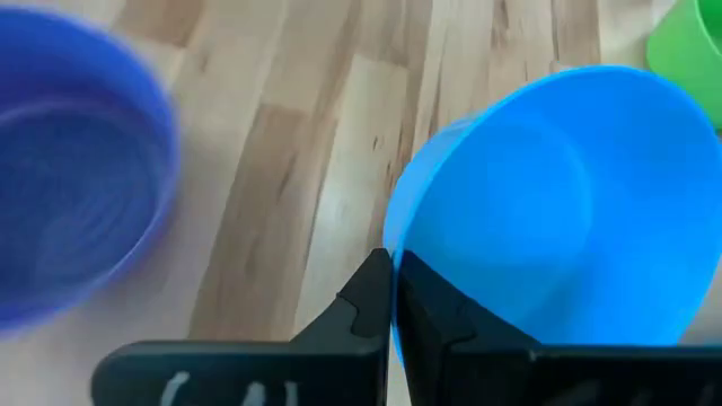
Depth of the surface at (334, 271) from the viewer, in meters?
Answer:
0.167 meters
What is the distance between the camera and the surface at (274, 36), in meters?
Answer:
0.195 meters
Find the depth of the surface at (484, 166). In meters, please.
Answer:
0.132 meters
How far off is the surface at (186, 125) from whoever took this picture, in meters?
Answer:
0.171 meters
Estimate the camera's range to the surface at (569, 60). In meters, please.
Answer:
0.237 meters
Is the surface at (420, 26) less than 0.1 meters away from where the picture was taken? Answer yes or no.
Answer:
no
